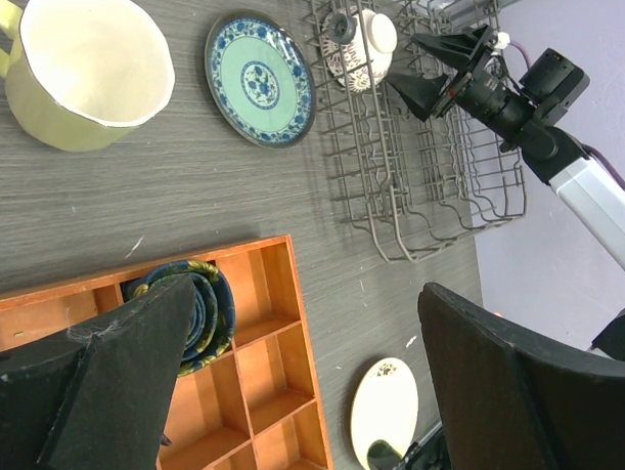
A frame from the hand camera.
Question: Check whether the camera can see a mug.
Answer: yes

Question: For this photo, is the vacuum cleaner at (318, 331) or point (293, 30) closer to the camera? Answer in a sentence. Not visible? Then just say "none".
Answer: none

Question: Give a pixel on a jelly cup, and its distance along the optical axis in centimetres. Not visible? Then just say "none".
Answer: none

